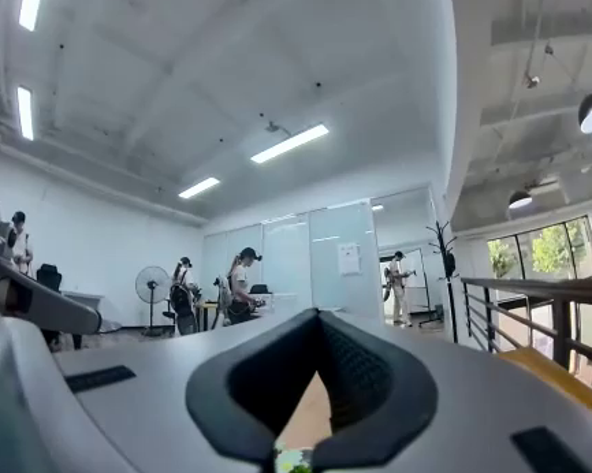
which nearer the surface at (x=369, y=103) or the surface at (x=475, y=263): The surface at (x=369, y=103)
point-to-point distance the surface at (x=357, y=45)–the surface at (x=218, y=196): 4.75 m
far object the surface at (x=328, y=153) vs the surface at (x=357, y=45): The surface at (x=328, y=153)
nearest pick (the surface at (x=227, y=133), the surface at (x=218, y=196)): The surface at (x=227, y=133)
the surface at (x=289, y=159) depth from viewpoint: 4.06 m
